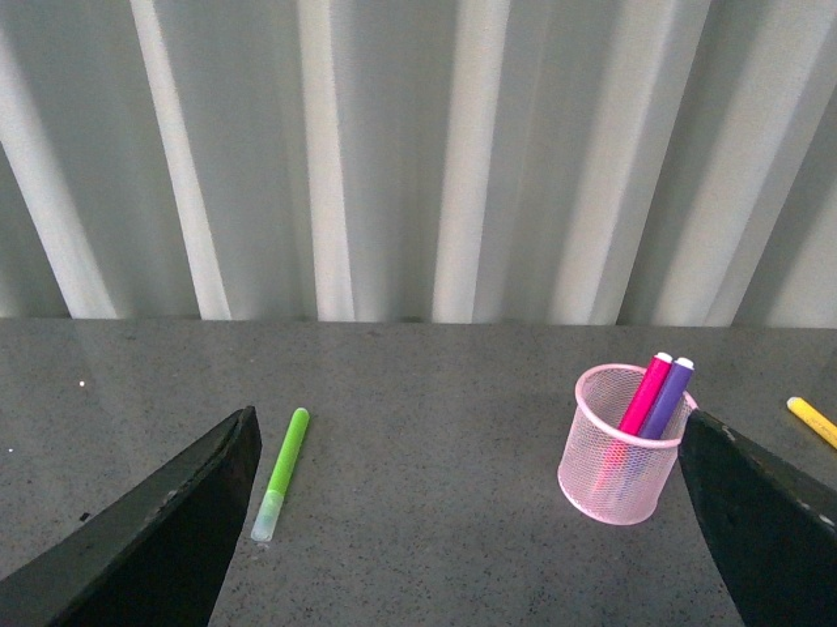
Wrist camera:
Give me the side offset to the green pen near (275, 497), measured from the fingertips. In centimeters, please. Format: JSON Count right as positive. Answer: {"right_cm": -12.1}
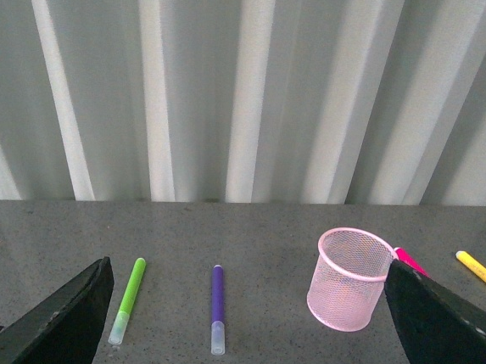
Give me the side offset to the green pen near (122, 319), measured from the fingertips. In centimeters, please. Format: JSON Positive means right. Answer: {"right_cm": -12.0}
